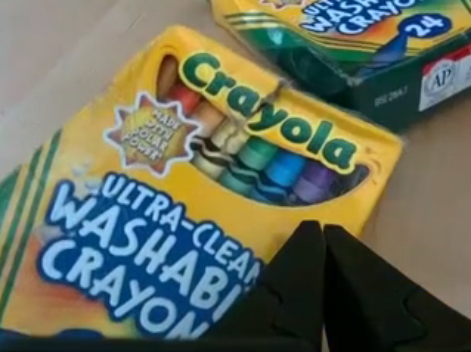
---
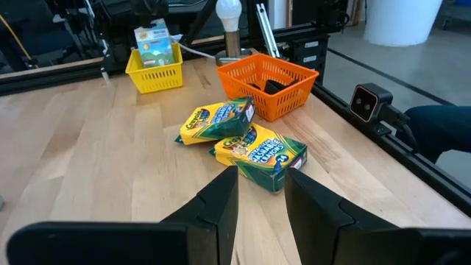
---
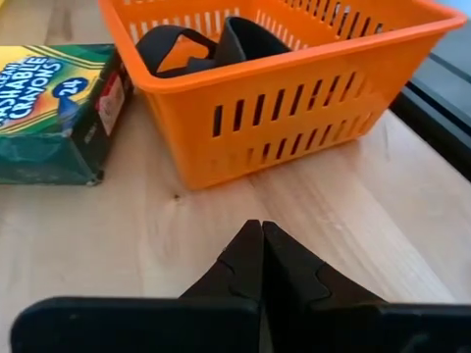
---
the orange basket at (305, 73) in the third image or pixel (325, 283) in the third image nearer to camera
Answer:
pixel (325, 283) in the third image
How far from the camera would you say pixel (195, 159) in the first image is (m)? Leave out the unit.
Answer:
0.119
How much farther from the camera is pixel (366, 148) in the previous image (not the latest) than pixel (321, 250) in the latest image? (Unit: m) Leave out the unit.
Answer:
0.168
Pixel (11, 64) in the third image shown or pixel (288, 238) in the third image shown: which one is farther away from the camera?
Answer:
pixel (11, 64) in the third image shown
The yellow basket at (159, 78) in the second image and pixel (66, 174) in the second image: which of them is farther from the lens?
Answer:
yellow basket at (159, 78) in the second image
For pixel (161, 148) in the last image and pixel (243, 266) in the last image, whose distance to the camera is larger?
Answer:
pixel (161, 148) in the last image
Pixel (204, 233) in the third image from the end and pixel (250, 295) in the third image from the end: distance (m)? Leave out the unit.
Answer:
0.038
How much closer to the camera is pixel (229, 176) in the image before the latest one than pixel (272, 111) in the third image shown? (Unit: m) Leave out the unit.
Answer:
0.045
